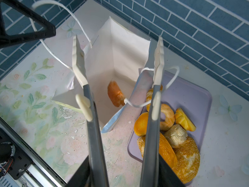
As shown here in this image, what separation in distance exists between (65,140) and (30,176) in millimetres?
164

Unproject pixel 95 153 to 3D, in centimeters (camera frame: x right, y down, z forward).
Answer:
(-1.8, 3.5, 6.4)

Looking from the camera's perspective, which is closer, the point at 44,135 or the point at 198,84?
the point at 44,135

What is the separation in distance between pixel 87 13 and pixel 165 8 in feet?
1.337

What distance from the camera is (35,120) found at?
0.425m

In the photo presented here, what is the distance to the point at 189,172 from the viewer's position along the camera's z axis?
1.114ft

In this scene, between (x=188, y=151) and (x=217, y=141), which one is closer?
(x=188, y=151)

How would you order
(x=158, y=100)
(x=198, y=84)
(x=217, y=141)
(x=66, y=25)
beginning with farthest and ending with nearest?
(x=66, y=25) > (x=198, y=84) > (x=217, y=141) > (x=158, y=100)

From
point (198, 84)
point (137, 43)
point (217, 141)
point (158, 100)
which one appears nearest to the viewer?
point (158, 100)

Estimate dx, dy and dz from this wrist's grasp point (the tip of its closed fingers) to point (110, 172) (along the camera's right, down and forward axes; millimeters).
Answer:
(-52, 225, 295)

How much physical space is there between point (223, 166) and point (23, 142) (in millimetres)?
812

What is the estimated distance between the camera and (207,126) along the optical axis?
45.7 cm

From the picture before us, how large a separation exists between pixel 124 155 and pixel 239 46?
55.8 cm

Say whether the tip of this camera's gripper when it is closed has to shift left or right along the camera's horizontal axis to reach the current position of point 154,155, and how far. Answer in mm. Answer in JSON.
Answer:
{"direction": "right", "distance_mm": 22}

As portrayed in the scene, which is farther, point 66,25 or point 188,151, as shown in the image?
point 66,25

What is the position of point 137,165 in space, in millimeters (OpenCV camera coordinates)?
(51, 260, 398)

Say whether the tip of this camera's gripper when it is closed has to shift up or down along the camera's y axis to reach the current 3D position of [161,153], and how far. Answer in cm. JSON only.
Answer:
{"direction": "down", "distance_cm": 11.5}

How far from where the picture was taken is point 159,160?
0.226 feet

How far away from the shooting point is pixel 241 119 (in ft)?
1.551

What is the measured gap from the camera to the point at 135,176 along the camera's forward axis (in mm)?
388

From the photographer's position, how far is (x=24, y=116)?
0.428 metres

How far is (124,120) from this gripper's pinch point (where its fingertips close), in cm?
35.5

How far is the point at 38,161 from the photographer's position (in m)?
0.385

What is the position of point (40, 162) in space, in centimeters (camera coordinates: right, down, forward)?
(-32.5, 24.6, 38.4)

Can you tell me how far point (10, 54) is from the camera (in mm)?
494

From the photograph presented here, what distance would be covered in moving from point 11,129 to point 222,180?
2.823 feet

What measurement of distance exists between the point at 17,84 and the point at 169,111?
679 mm
